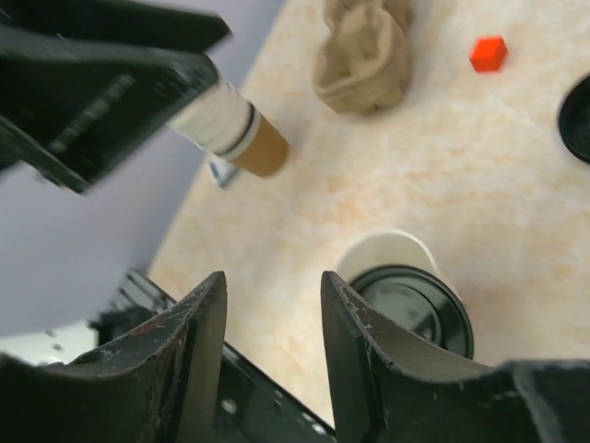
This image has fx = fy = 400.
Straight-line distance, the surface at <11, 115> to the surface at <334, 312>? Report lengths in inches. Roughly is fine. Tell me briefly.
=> Measured point to point, the surface at <11, 115> and the surface at <334, 312> are 6 inches apart.
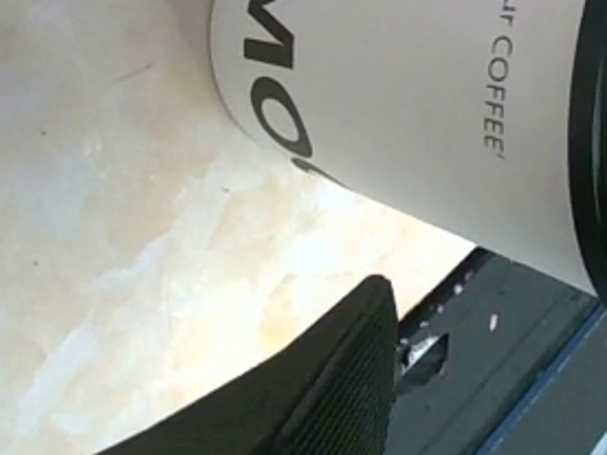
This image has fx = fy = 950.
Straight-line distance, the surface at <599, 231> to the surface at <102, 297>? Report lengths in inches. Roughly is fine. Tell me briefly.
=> Measured point to point, the surface at <599, 231> and the surface at <102, 297> are 5 inches apart.
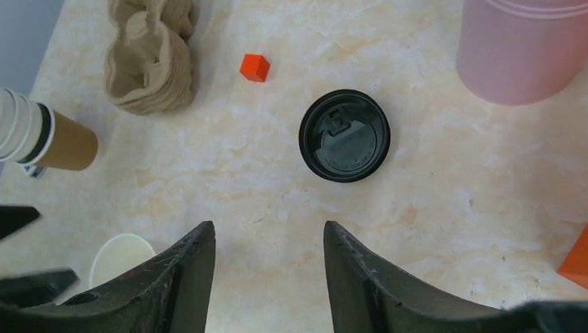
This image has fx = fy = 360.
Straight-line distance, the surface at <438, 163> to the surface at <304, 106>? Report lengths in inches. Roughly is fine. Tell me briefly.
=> Measured point to point, the surface at <438, 163> and the surface at <304, 106> are 6 inches apart.
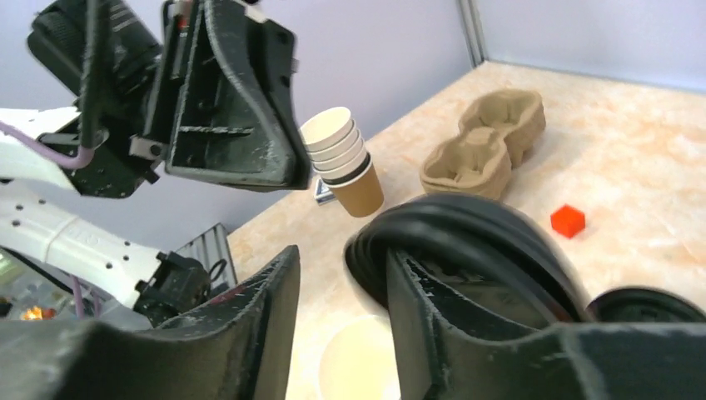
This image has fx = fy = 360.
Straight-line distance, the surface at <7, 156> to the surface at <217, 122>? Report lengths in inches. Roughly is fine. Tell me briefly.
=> Measured point to point, the surface at <7, 156> and the surface at <217, 122> are 11 inches apart.
